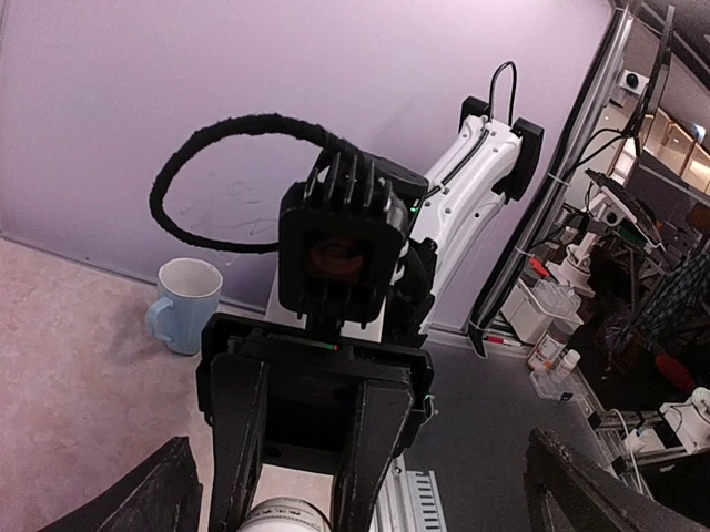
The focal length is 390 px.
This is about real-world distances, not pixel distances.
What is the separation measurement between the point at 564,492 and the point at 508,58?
611 mm

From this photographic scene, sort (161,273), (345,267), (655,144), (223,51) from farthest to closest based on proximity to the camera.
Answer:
(655,144)
(223,51)
(161,273)
(345,267)

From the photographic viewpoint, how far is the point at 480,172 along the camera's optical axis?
34.8 cm

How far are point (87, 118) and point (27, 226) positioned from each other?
277mm

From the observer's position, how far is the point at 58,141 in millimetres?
513

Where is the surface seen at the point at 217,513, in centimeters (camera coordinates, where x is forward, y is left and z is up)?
(9.5, 4.1, -7.3)

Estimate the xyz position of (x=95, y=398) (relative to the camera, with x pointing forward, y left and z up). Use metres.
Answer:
(0.372, 0.306, -0.154)

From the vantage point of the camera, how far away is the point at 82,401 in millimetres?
359

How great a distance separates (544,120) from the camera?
568mm

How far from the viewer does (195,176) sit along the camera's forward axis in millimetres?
577

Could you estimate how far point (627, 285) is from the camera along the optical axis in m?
3.20

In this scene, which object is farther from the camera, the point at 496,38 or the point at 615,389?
the point at 615,389

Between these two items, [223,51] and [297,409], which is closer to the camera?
[297,409]

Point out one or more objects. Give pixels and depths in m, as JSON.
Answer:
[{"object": "bottle", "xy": [283, 517], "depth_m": 0.093}, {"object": "pale blue mug", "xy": [185, 305], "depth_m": 0.425}]

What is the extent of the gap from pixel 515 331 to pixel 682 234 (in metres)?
3.25

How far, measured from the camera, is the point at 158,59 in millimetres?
476

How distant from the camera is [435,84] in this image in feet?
1.75

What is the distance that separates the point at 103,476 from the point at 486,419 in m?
0.53
